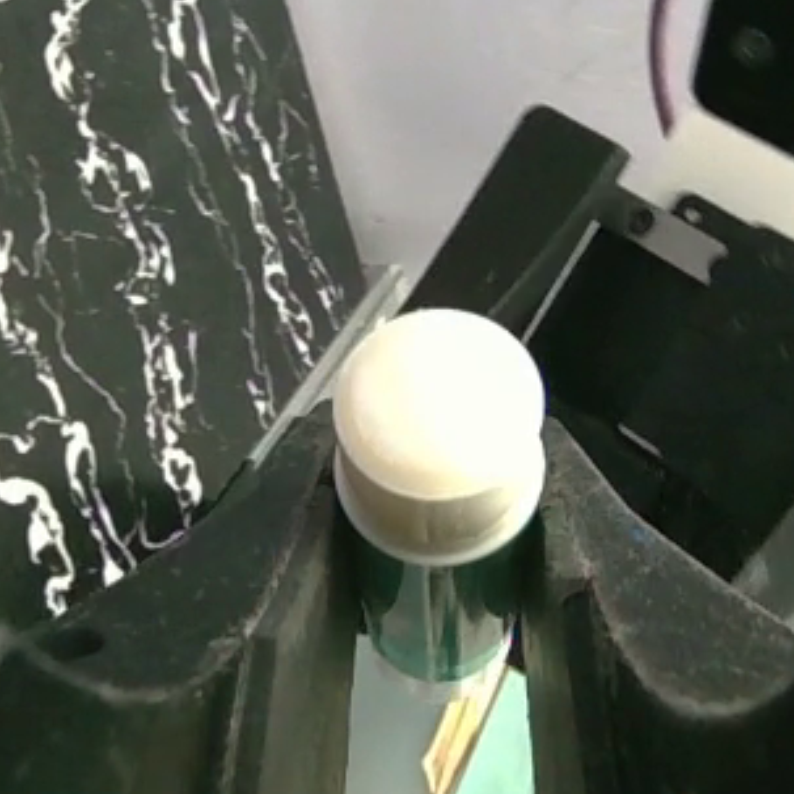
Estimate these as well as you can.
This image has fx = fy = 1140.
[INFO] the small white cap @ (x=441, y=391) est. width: 17 mm
